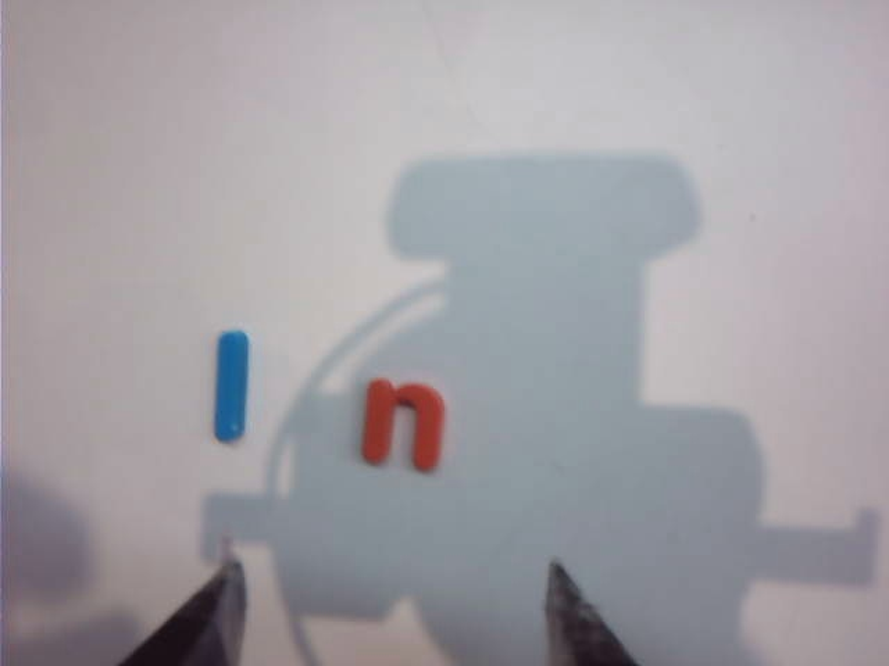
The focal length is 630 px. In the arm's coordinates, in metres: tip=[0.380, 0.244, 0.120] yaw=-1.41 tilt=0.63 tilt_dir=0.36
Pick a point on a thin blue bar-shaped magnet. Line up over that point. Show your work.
Thin blue bar-shaped magnet: at (232, 353)
Where the gripper would land: (467, 484)
Offset right in the image ≈ -0.068 m
Offset up in the image ≈ 0.035 m
Image right, in the arm's axes = (cos(yaw), sin(yaw)) = (cos(-1.41), sin(-1.41)) = (0.160, -0.987)
Image up, in the arm's axes = (-sin(yaw), cos(yaw)) = (0.987, 0.160)
Move = offset right × image right + offset up × image up = -0.068 × (0.160, -0.987) + 0.035 × (0.987, 0.160) = (0.024, 0.073) m
Goal = tip + move = (0.380, 0.244) + (0.024, 0.073) = (0.404, 0.317) m
Length of the move = √(0.024² + 0.073²) = 0.077 m
Lined up before the move (within 0.02 m)? 0.077 ≥ 0.02, so no
